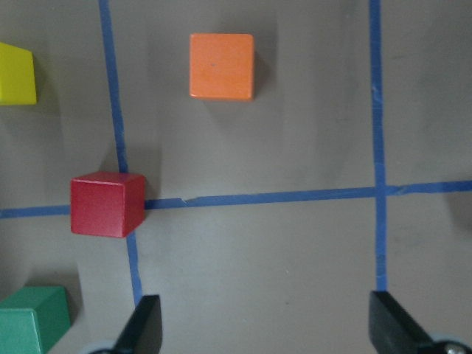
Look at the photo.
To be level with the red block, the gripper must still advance 13.5 centimeters.
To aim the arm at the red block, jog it 12.4 centimeters to the left and 2.7 centimeters up.
